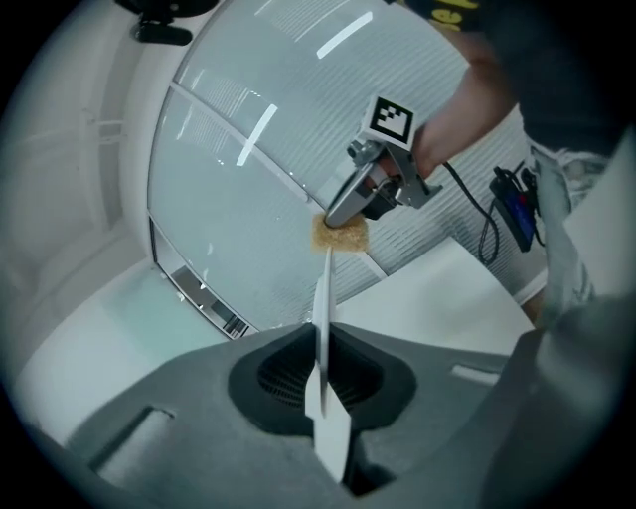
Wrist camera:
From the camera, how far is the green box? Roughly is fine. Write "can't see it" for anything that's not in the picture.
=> can't see it
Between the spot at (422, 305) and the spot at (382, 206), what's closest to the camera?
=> The nearer one is the spot at (382, 206).
